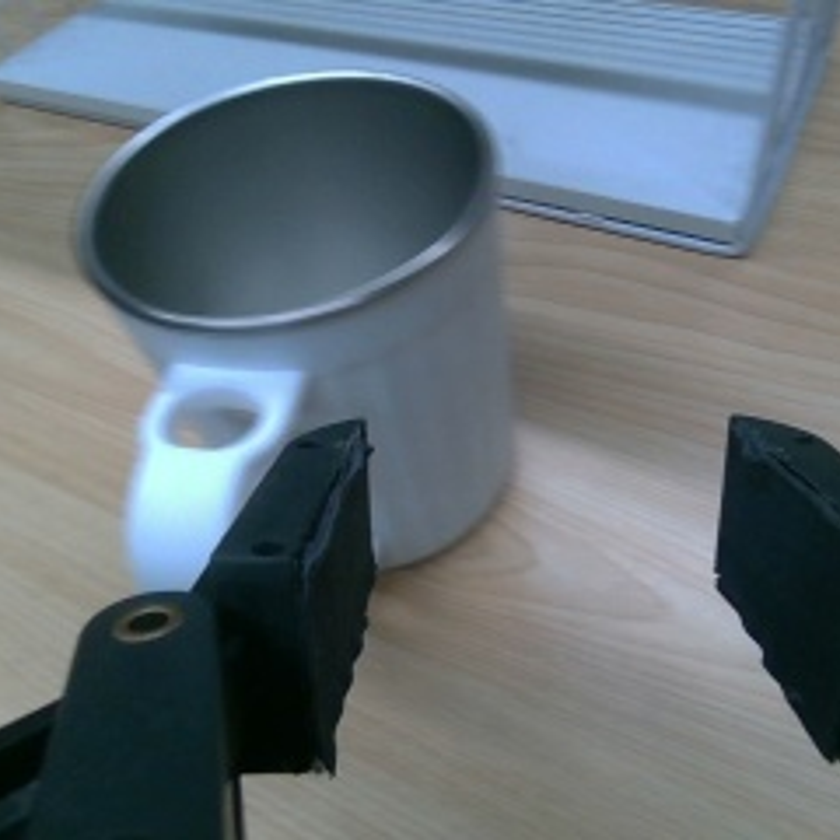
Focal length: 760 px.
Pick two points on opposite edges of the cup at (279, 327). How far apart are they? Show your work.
True span ≈ 7.4 cm
Edges: (139, 341), (502, 305)
Span in the image = √((502 − 139)² + (341 − 305)²) = 365 px
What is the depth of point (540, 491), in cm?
22.2
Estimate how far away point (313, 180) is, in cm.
18.6
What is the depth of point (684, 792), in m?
0.17
